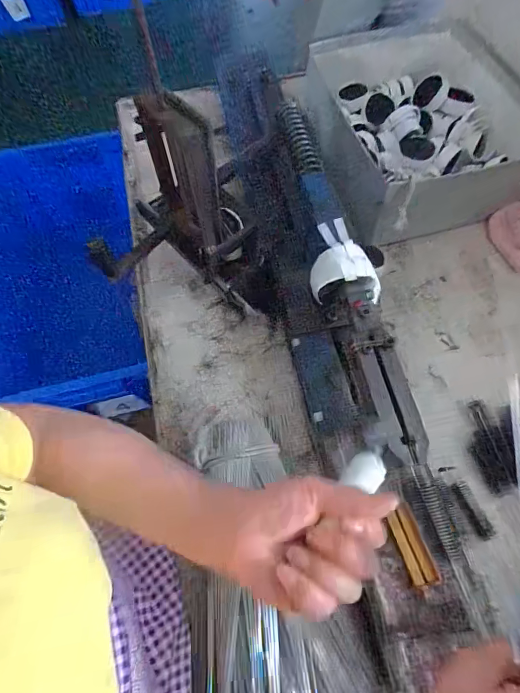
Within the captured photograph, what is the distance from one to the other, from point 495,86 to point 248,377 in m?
0.69

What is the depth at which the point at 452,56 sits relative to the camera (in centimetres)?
65.9

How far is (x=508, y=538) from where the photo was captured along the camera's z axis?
0.42 meters

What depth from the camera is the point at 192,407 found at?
486 mm

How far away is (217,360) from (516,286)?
1.403ft

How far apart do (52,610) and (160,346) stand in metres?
0.33

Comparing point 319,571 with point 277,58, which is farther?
point 277,58

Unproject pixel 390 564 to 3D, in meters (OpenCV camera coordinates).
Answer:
(0.125, 0.208, 0.379)

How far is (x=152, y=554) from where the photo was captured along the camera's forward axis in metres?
0.39

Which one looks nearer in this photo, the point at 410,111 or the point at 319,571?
the point at 319,571

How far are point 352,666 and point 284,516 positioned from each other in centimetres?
21.0

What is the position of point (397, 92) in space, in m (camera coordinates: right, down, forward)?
(0.230, -0.426, 0.665)

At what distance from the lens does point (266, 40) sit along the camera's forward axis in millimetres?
1136

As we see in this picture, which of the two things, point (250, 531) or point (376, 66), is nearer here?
point (250, 531)

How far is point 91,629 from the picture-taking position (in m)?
0.25

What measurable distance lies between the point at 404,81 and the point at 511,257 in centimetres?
36.7

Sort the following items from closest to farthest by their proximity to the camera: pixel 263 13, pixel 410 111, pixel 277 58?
pixel 410 111
pixel 263 13
pixel 277 58

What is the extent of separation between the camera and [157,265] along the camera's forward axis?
0.54 meters

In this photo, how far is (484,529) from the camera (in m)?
0.42

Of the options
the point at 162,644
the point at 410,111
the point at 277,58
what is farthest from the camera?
the point at 277,58

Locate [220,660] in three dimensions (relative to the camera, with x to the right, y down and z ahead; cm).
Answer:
(-3.6, 28.5, 36.0)

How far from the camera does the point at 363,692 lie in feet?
1.16

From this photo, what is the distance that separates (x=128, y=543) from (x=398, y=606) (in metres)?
0.26
